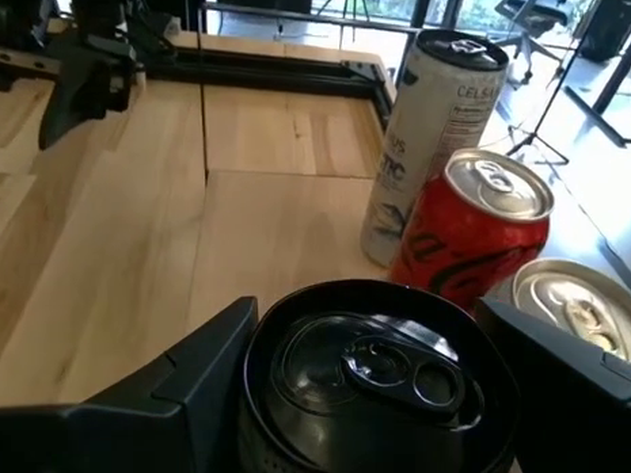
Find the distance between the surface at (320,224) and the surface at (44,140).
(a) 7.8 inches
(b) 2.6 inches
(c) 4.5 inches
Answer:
(a) 7.8 inches
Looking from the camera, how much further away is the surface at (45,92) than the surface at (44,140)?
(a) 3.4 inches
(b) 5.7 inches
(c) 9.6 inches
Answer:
(c) 9.6 inches
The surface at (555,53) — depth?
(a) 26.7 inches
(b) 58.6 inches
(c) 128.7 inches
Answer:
(c) 128.7 inches
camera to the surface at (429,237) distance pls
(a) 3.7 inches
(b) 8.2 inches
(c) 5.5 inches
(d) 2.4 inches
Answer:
(b) 8.2 inches
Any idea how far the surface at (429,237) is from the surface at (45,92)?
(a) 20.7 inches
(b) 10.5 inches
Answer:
(a) 20.7 inches
